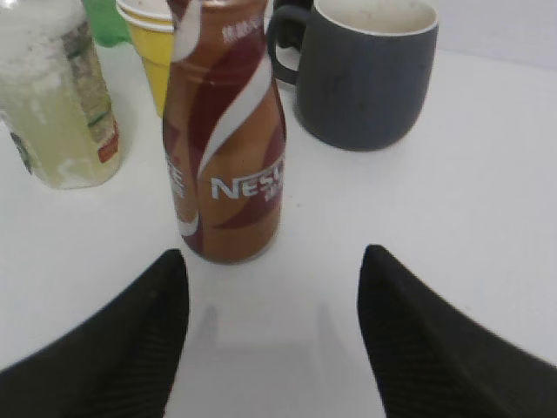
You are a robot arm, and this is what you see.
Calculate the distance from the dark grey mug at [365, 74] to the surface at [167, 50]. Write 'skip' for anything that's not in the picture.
About 11.8 centimeters.
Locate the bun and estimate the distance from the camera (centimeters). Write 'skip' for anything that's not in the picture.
skip
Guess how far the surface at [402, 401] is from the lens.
8.9 centimeters, roughly.
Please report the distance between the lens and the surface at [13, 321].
Looks like 19.6 centimeters.
